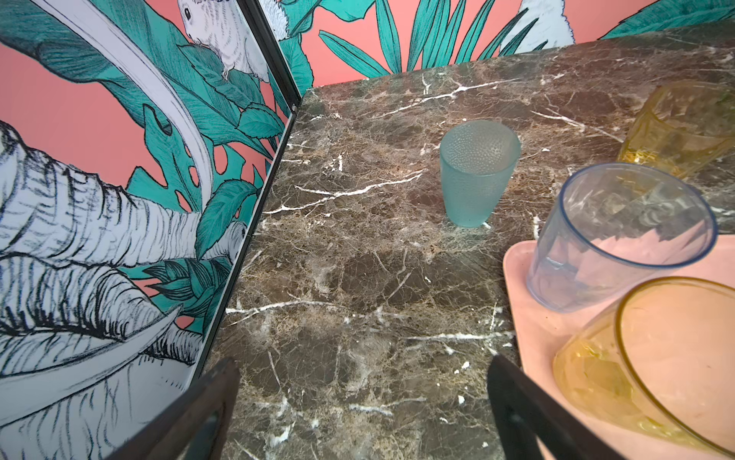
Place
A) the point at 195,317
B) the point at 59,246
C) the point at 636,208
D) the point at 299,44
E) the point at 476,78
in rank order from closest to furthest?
the point at 636,208
the point at 59,246
the point at 195,317
the point at 476,78
the point at 299,44

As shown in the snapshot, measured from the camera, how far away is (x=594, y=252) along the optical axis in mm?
172

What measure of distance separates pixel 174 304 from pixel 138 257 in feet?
0.270

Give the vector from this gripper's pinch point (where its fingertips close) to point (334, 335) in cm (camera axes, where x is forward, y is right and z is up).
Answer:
(23.0, -3.1, -8.2)

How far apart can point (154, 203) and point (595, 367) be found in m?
0.474

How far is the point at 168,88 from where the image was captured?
1.178 ft

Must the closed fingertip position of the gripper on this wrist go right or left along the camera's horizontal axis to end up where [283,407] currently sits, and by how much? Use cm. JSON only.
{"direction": "left", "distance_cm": 8.7}

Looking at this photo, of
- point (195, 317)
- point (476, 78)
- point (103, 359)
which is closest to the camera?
point (103, 359)

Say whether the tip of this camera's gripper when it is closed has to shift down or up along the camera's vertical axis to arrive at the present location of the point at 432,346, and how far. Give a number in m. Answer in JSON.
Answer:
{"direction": "down", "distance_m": 0.081}

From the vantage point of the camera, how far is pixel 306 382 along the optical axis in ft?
0.999

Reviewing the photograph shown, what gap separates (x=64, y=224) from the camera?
25.4 centimetres

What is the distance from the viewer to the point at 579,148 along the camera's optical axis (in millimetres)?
378

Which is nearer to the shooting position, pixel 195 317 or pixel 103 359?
pixel 103 359

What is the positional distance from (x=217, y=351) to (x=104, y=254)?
17.0 cm

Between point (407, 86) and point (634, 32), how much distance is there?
42.0cm

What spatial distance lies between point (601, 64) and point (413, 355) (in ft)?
1.836

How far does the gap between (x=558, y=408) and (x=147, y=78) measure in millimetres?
473

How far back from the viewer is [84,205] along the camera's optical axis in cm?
26.9

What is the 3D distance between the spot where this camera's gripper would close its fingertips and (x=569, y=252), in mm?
189

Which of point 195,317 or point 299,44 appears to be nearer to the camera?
point 195,317

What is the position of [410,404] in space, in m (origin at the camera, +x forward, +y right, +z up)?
(0.270, 0.053, -0.178)

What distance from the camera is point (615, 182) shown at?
7.99 inches

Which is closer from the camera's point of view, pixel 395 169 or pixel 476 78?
pixel 395 169

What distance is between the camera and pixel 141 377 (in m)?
0.323

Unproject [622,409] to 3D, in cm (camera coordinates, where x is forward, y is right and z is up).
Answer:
(15.8, 16.1, -10.7)

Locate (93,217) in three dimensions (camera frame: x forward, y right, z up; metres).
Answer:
(0.277, -0.285, 0.004)

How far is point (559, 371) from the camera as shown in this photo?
239 millimetres
